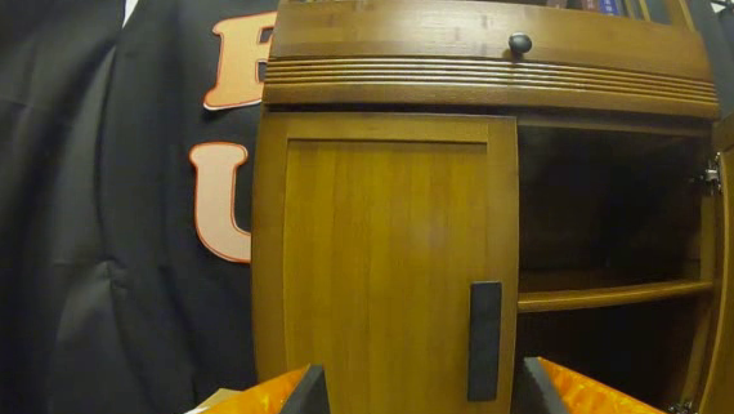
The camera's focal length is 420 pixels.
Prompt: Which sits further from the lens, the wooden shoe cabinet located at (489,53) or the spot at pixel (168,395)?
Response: The spot at pixel (168,395)

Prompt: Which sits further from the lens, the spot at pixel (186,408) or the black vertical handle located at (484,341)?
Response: The spot at pixel (186,408)

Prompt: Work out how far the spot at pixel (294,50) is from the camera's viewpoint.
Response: Around 45.5 cm

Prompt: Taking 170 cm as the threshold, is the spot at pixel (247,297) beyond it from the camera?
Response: No

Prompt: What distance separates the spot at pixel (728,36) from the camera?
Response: Around 97.3 cm

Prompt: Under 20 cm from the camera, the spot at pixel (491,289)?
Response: No

